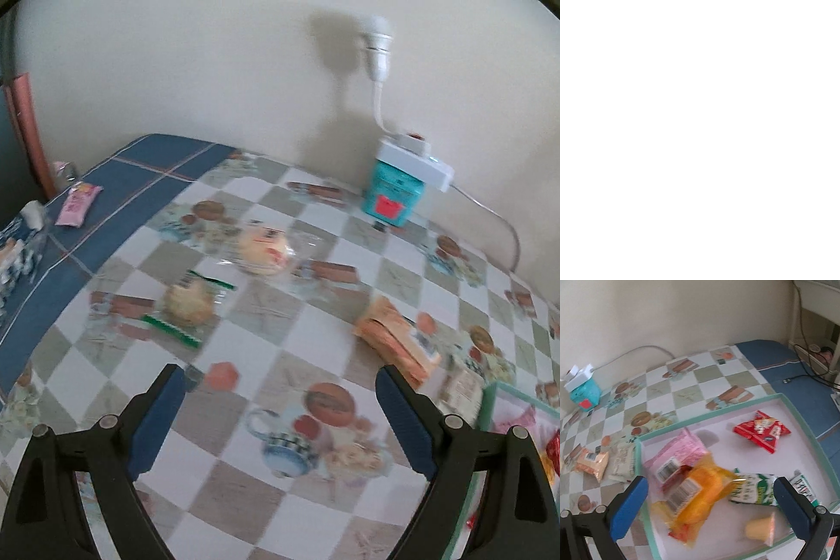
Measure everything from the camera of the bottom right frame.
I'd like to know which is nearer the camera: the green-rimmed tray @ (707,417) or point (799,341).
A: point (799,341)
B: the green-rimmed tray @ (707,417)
B

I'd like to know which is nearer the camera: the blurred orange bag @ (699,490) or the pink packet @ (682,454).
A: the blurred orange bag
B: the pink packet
A

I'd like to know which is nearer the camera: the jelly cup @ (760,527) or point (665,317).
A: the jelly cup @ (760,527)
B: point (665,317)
A

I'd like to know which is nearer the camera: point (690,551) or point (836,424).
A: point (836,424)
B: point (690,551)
B

